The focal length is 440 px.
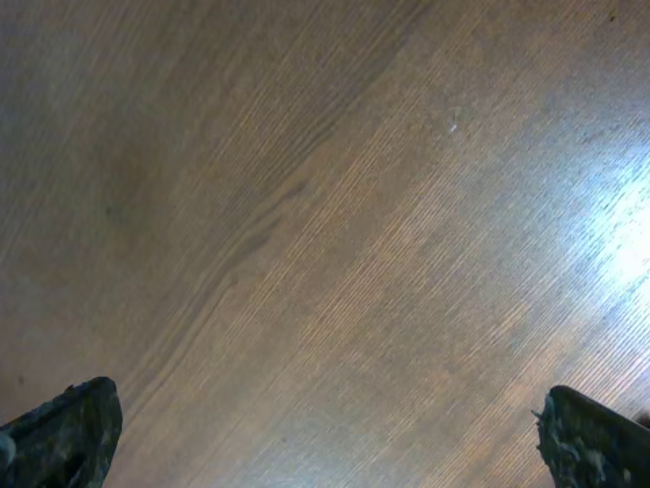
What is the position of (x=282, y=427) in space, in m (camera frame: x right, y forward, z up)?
(-0.036, 0.373, -0.156)

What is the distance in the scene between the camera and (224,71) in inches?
12.99

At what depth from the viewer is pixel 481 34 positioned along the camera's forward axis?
30.0 cm

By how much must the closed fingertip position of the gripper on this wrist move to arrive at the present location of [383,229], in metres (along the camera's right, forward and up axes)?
(0.043, 0.237, 0.046)

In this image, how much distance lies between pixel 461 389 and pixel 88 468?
1.018ft

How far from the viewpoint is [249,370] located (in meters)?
0.368

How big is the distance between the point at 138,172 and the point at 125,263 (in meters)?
0.077

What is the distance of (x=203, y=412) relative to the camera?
15.01 inches

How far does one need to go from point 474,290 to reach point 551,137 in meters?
0.122

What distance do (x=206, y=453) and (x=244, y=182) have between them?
240 mm

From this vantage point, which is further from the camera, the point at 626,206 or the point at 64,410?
the point at 626,206

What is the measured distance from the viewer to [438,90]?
310 millimetres

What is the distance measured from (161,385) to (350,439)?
168 mm

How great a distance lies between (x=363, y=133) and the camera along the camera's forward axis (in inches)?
12.69

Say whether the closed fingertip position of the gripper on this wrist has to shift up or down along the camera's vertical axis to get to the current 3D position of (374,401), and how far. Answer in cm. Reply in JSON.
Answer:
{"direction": "down", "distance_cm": 9.4}

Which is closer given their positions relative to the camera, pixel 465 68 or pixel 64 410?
pixel 64 410

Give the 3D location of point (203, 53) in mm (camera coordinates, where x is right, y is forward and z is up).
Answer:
(-91, 330, 143)

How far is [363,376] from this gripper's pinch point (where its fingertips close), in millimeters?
271

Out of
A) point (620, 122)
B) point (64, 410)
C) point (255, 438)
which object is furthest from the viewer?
point (255, 438)

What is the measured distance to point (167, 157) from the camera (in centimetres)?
34.8

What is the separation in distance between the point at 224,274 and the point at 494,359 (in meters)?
0.224

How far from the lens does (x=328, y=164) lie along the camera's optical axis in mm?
330

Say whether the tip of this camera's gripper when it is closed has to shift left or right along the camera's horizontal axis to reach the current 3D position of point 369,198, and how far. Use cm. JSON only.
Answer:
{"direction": "right", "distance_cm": 3.1}

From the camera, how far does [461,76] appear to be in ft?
1.004

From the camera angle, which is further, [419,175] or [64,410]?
[419,175]

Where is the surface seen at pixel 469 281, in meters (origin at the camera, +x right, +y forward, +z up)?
(0.109, 0.329, -0.028)

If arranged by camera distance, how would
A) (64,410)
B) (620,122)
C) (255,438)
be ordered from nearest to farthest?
(64,410) < (620,122) < (255,438)
